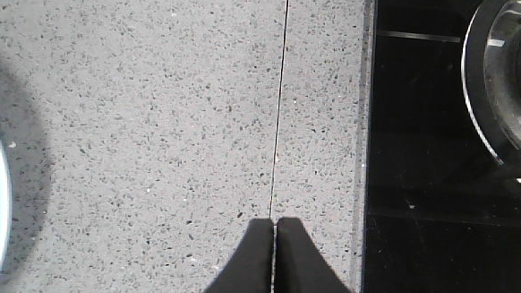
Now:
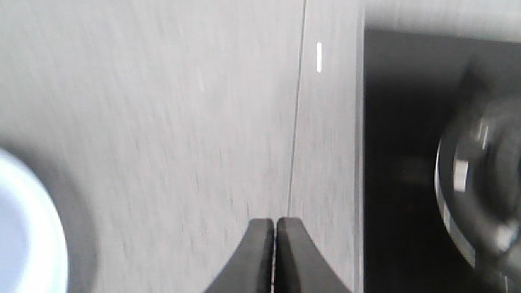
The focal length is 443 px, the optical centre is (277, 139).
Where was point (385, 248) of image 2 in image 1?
[393, 146]
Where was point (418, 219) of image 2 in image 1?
[435, 112]
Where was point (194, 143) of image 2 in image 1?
[159, 14]
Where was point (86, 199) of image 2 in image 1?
[27, 87]
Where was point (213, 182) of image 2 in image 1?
[185, 66]
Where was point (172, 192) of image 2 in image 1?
[134, 79]
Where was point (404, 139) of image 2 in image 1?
[426, 8]
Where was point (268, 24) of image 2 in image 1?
out of view
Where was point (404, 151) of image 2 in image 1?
[425, 25]
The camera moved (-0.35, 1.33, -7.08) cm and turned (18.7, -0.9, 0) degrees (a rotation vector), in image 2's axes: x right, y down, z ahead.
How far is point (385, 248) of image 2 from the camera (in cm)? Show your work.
Match in image 1: (393, 146)
Lens distortion: small
With the camera's turn undone = (393, 146) rotated by (-18.7, 0.9, 0) degrees = (408, 297)
Disparity in y = 297 - 248 = 49 px
Pixels from centre = 297 - 139 = 158 px
Depth = (focal length · move down - pixels from centre · move ahead) / disparity = (443 · 1.33 - 158 · (-7.08)) / 49 = (589.19 - (-1118.64)) / 49 = 1707.83 / 49 = 34.9 cm
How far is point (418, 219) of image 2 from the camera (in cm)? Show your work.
Match in image 1: (435, 112)
Lens distortion: small
With the camera's turn undone = (435, 112) rotated by (-18.7, 0.9, 0) degrees = (449, 260)
Disparity in y = 260 - 219 = 41 px
Pixels from centre = 260 - 139 = 121 px
Depth = (focal length · move down - pixels from centre · move ahead) / disparity = (443 · 1.33 - 121 · (-7.08)) / 41 = (589.19 - (-856.68)) / 41 = 1445.87 / 41 = 35.3 cm
